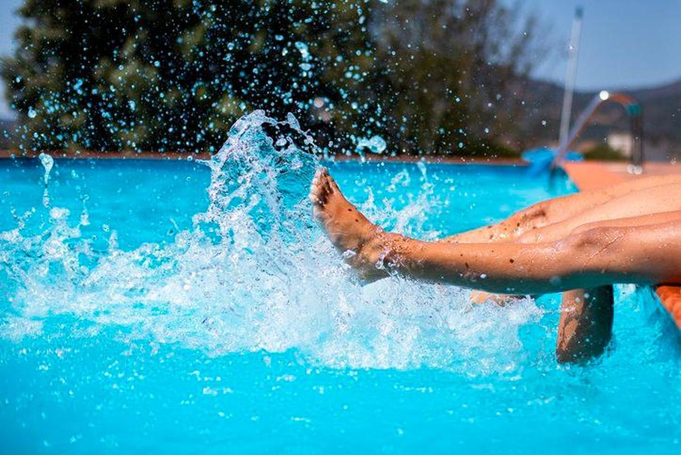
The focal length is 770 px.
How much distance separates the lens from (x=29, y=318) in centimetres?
244

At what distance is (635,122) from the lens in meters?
5.43

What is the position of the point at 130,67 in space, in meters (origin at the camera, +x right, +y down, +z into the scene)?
(-1.56, -1.19, 5.73)

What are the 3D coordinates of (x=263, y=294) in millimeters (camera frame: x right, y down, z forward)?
(-239, 208, 2402)

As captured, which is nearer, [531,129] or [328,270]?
[328,270]

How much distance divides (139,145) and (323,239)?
12.5ft

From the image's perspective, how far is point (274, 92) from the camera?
5.55 metres

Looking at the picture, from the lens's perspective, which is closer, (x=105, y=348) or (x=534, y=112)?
(x=105, y=348)

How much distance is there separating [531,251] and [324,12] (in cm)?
403

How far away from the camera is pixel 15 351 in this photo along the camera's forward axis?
218 centimetres

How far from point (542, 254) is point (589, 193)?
2.60ft

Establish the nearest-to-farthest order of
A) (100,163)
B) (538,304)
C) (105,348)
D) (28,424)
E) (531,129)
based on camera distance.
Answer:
1. (28,424)
2. (105,348)
3. (538,304)
4. (100,163)
5. (531,129)

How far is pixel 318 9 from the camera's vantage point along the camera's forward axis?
553 centimetres

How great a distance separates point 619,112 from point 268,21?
6.41m

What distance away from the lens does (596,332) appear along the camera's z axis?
7.24 ft

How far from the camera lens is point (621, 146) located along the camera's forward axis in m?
9.30

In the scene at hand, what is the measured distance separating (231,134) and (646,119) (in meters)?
8.10

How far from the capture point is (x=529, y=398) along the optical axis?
1974mm

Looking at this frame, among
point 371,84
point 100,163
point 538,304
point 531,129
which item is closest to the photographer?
point 538,304

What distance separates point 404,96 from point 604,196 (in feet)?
15.6

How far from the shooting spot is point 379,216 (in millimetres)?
3342

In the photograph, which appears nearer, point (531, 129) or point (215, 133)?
point (215, 133)

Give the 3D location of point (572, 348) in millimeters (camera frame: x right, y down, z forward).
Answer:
(660, 344, 2195)
